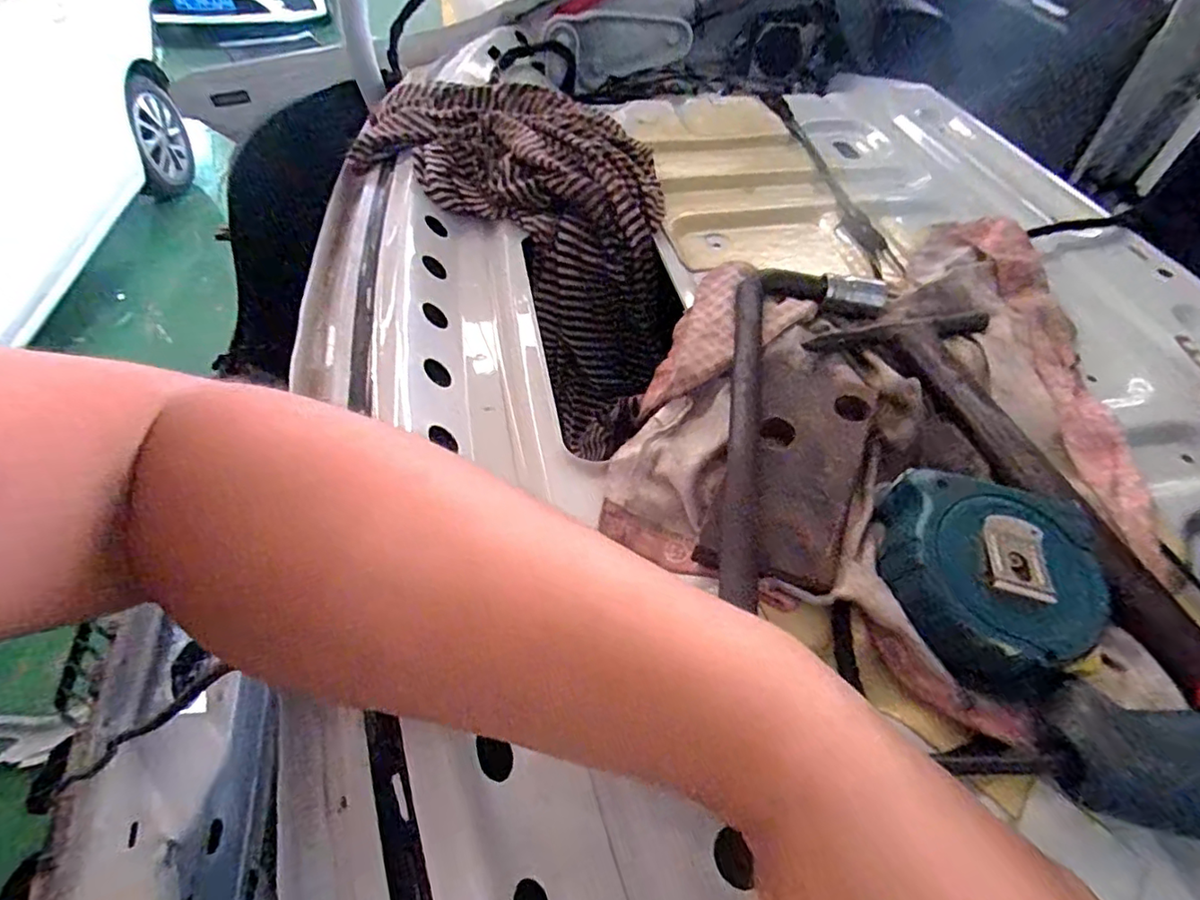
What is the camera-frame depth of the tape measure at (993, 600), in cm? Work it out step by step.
Opposite edges: (879, 577), (1104, 577)
Physical size across the view ≈ 9.3 cm
Size in the image = 1104 - 879 = 225 px
Focal length ≈ 570 px
Distance = focal length × physical size / size in the image = 570 × 9.3 / 225 = 23.6 cm
